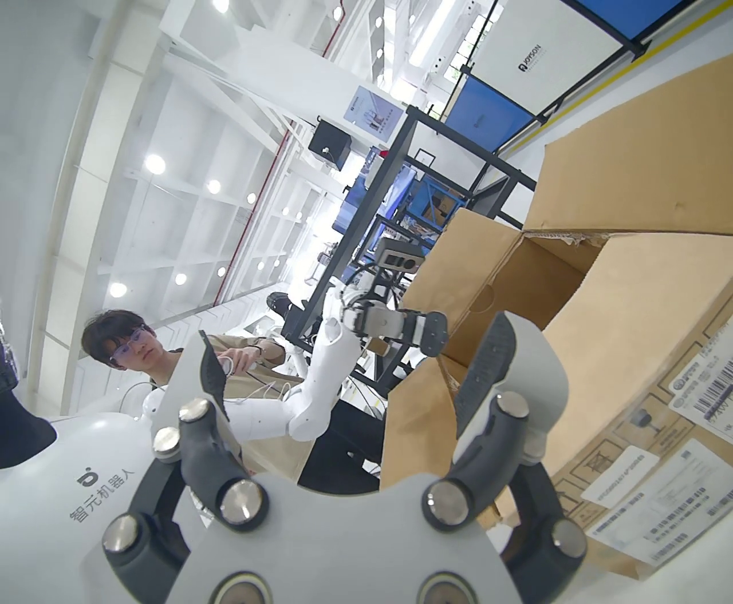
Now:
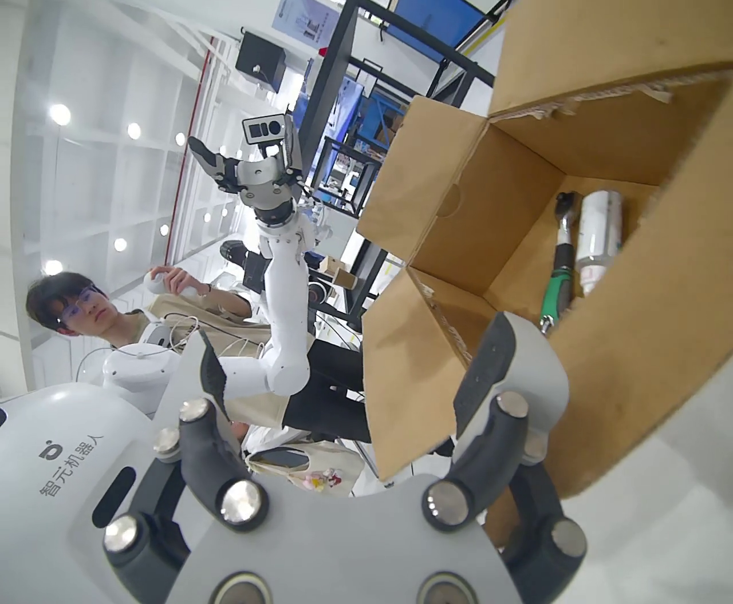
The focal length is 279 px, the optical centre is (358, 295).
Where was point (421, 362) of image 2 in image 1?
[440, 460]
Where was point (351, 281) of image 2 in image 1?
[384, 348]
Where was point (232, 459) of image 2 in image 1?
on the gripper
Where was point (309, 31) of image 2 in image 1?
[374, 123]
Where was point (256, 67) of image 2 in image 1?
[325, 149]
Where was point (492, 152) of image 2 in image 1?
[527, 259]
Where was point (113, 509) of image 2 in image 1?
hidden
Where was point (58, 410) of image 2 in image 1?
[102, 438]
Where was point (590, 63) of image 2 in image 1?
[614, 210]
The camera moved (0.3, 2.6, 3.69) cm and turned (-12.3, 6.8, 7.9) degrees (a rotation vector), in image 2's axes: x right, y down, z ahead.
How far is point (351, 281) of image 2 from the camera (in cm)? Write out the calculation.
In image 1: (384, 348)
Lens distortion: small
Without the rotation = (384, 348) rotated by (12.3, -6.8, -7.9) degrees = (353, 286)
Shift in y = 286 − 281 = 5 px, too small to triangulate
Estimated depth ≈ 109.3 cm
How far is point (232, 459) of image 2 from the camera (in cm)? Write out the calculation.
In image 1: it moves with the camera, so can't triangulate
Estimated depth ≈ 6.9 cm
